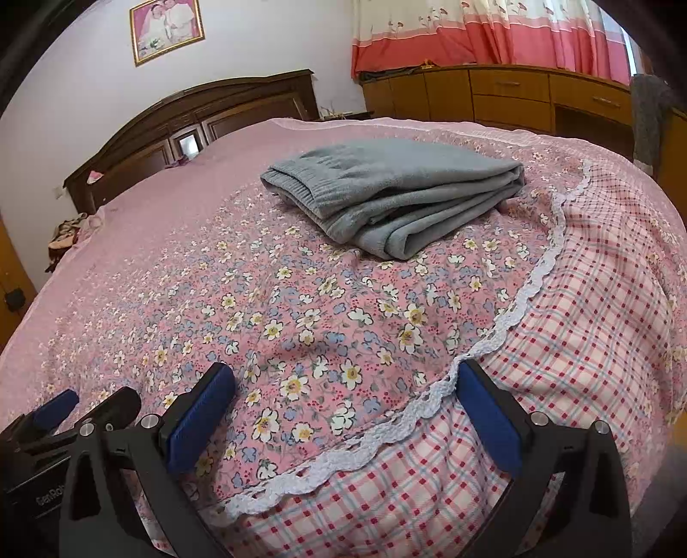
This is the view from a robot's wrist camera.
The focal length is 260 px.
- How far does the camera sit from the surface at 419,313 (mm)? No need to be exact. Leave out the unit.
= 129
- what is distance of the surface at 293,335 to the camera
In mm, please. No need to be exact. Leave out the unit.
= 133
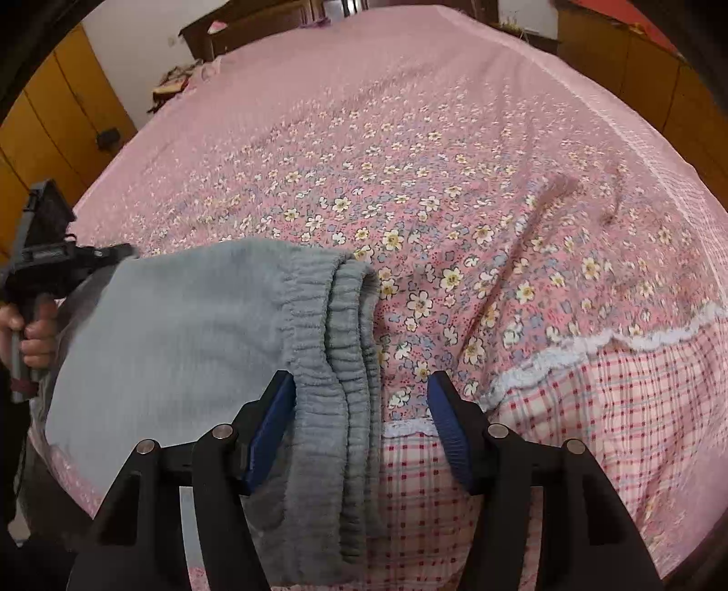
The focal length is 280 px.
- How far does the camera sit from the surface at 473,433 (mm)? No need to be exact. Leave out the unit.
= 77
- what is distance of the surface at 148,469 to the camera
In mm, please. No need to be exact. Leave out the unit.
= 52
